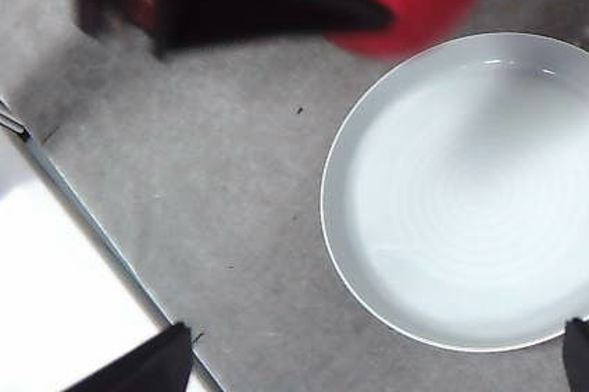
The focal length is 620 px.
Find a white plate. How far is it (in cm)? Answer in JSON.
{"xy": [495, 184], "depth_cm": 35.1}
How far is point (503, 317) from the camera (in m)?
0.322
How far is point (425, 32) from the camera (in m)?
0.233
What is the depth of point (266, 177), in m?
0.408
